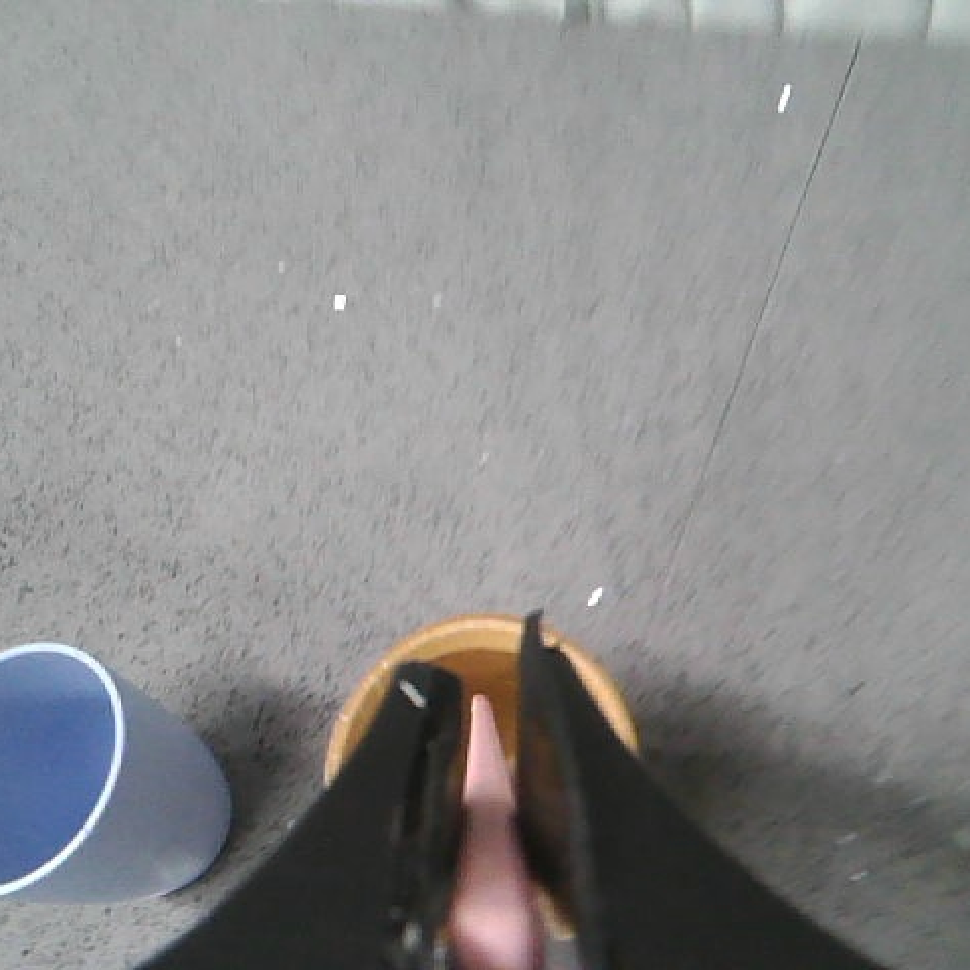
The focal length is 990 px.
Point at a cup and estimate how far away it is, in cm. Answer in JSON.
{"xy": [53, 787], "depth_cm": 37.0}
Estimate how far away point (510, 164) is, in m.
0.534
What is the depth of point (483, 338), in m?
0.482
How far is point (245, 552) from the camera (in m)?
0.456
